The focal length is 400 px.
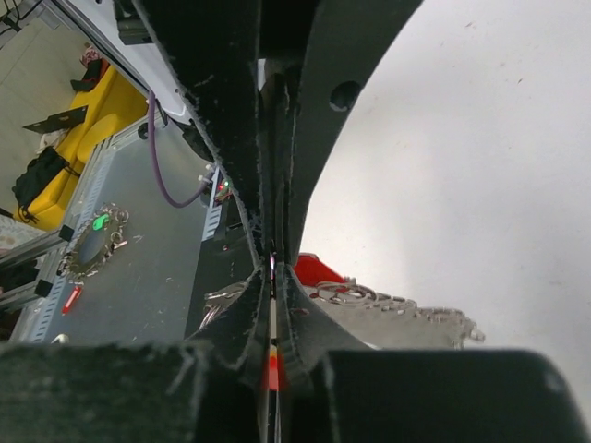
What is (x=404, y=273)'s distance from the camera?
375mm

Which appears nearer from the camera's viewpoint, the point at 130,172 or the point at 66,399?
the point at 66,399

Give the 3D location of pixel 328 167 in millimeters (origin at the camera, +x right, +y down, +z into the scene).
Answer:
(41, -68, 507)

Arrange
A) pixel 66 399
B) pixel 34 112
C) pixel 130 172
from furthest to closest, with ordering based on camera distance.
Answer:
pixel 34 112 → pixel 130 172 → pixel 66 399

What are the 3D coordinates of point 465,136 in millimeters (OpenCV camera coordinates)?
(177, -89, 423)

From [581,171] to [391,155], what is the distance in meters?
0.18

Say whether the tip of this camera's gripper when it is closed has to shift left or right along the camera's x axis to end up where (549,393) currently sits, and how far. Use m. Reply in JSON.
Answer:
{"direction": "right", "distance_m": 0.028}

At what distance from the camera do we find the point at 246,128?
0.327 ft

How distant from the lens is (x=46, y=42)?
2858 millimetres

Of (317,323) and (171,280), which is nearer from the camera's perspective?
(317,323)

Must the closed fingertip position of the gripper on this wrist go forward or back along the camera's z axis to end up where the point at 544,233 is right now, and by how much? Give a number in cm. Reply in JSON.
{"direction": "forward", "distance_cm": 18.2}

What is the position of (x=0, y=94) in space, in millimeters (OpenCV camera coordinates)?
(-1912, -823, 2477)

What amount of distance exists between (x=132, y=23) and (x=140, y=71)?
1.200 ft

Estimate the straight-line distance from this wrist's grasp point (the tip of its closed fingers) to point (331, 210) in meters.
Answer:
0.32

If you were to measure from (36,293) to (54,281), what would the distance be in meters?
0.04

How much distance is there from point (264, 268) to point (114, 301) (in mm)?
535

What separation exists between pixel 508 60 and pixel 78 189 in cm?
87.9

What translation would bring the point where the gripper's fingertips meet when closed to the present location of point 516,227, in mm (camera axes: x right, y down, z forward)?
(195, -14, 196)

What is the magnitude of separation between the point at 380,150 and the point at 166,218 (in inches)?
14.10

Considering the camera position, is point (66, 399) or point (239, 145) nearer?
point (66, 399)

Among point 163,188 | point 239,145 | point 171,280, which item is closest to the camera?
point 239,145

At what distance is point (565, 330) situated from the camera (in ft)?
0.94

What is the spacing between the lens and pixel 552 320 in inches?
11.60

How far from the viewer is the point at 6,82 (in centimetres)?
253.5

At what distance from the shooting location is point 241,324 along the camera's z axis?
3.43 inches

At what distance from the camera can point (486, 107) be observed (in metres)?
0.43

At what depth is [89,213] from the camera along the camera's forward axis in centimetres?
80.3
